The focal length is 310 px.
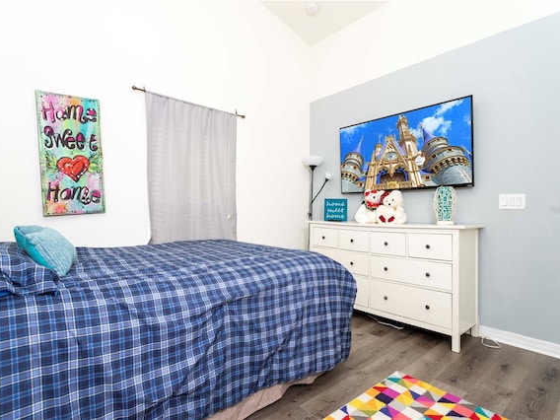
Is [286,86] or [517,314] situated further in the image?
[286,86]

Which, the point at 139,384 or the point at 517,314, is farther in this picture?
the point at 517,314

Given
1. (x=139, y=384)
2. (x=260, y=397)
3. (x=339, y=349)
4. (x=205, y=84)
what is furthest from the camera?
(x=205, y=84)

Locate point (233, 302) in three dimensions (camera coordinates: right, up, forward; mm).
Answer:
(-204, -399, 1312)

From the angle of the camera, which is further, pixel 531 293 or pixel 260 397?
pixel 531 293

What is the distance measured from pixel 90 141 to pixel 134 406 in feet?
5.83

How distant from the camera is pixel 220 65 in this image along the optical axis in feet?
9.34

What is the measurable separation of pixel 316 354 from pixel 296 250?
57cm

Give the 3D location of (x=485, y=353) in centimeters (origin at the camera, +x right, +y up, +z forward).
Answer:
(139, -97, 211)

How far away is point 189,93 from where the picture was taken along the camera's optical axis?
2.63 metres

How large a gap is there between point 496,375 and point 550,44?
218cm

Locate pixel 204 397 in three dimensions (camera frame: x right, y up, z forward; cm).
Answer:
(-30, -74, 119)

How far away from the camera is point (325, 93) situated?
142 inches

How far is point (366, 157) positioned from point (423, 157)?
1.87 ft

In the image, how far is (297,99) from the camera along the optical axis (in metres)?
3.61

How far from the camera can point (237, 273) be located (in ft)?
4.56

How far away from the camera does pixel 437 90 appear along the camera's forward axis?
268 centimetres

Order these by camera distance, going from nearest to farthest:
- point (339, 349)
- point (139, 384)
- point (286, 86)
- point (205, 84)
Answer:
1. point (139, 384)
2. point (339, 349)
3. point (205, 84)
4. point (286, 86)

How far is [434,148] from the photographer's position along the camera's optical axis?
8.58ft

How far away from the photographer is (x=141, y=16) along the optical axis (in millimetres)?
2315

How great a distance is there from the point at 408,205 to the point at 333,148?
1086 mm

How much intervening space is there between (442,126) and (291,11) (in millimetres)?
1975

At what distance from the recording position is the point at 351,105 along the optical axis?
10.9 ft
